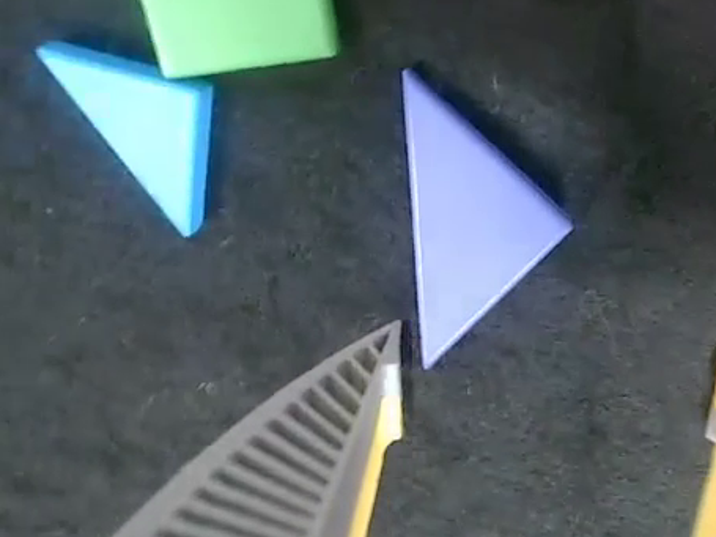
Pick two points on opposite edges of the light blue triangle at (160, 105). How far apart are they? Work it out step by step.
True size ≈ 2.3 cm
Edge pixels: (110, 146), (190, 82)
Size in the image = √((190 - 110)² + (146 - 82)²) = 102 px
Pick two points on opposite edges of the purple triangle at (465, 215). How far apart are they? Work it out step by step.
True size ≈ 3.4 cm
Edge pixels: (411, 219), (562, 208)
Size in the image = √((562 - 411)² + (219 - 208)²) = 151 px
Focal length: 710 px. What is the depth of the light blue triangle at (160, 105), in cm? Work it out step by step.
Distance = focal length × true size / size in the image = 710 × 2.3 / 102 = 16.0 cm
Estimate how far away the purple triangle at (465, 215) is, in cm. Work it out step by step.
Distance = focal length × true size / size in the image = 710 × 3.4 / 151 = 16.0 cm
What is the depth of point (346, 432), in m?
0.101
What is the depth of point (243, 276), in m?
0.179
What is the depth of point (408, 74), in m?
0.153
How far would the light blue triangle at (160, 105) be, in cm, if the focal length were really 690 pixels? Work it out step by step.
Distance = focal length × true size / size in the image = 690 × 2.3 / 102 = 15.6 cm
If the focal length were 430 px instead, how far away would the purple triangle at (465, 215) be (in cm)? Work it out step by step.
Distance = focal length × true size / size in the image = 430 × 3.4 / 151 = 9.7 cm
